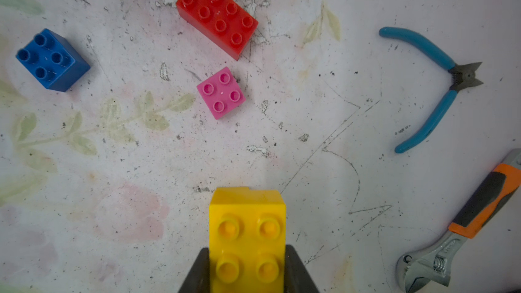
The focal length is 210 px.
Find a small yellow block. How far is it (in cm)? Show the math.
Pixel: (247, 213)
Edge pixels: (210, 258), (284, 258)
Size in the image = 284 - 210 = 74 px
Physical size ~ 3.1 cm
Distance from the camera = focal length * physical size / size in the image = 210 * 3.1 / 74 = 8.8 cm
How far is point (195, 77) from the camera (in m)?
0.193
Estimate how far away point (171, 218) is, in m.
0.201
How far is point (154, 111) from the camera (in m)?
0.192
